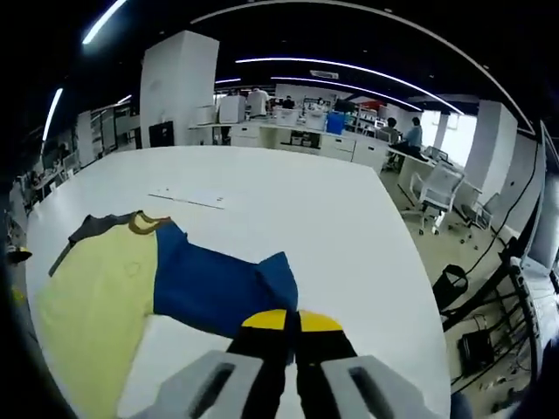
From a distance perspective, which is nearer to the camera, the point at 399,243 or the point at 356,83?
the point at 399,243

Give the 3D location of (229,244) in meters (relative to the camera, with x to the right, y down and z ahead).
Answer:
(-0.103, 0.039, 0.314)

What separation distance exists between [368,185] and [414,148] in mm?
1895

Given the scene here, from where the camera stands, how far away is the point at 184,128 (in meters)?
2.332

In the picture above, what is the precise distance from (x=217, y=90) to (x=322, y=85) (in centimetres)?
344.1

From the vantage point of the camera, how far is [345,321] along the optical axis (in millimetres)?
203

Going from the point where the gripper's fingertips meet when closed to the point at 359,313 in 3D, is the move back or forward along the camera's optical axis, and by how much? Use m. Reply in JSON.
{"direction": "forward", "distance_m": 0.084}

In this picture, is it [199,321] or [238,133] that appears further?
[238,133]

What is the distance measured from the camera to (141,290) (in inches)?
7.61

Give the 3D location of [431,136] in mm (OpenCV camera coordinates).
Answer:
(3942, -2359, 3466)

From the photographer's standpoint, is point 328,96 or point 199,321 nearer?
point 199,321

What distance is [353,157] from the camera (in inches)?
78.32

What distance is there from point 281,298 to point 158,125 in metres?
3.059

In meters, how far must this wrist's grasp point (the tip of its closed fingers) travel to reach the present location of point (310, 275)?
0.143

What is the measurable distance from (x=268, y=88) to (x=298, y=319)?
6.733 m

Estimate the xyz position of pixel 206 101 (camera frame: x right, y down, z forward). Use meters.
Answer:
(-1.471, -2.203, 2.578)

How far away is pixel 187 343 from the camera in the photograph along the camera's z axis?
159 mm

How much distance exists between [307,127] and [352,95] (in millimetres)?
4363

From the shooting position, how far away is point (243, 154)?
804 mm

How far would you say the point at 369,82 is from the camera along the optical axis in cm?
425.1

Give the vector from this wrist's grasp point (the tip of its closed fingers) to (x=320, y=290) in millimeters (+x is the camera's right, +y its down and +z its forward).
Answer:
(35, 39, 116)

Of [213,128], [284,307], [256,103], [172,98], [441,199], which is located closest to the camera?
[284,307]

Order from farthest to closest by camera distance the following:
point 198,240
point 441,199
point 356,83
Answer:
point 356,83 > point 441,199 > point 198,240

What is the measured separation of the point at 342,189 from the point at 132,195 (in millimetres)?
683

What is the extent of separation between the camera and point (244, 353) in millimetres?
60

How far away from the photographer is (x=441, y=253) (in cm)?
148.8

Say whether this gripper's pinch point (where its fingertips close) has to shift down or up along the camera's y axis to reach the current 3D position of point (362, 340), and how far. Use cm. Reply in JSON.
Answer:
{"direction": "down", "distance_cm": 9.1}
